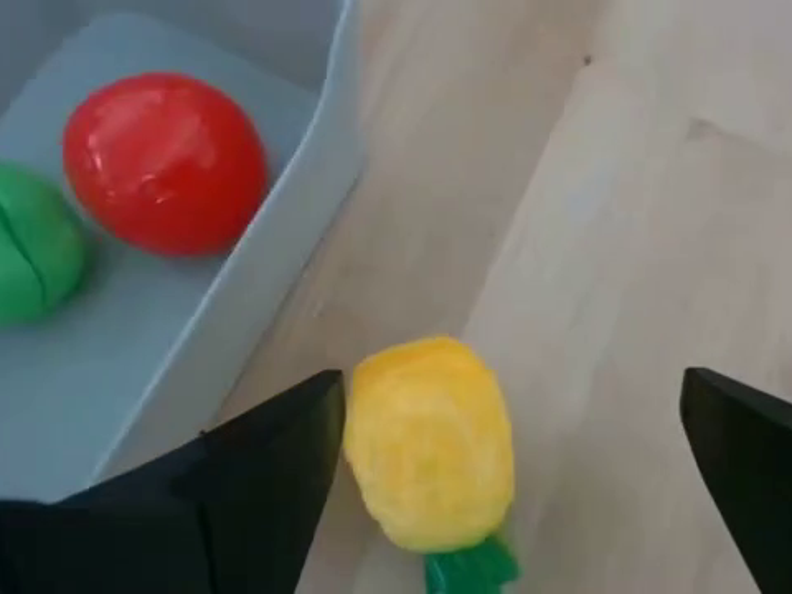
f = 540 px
If the robot grabbed at the view's centre and missed the container @ (71,395), on which side of the container @ (71,395) did that attempt land, right or left?
A: left
B: right
=> B: right
If you stood opposite the camera facing the lens, which side is the green ball on, right or left?
A: right
B: left
=> A: right
To look directly at the green ball, should a person facing the camera head-on turn right or left?
A: right
B: left
=> A: right
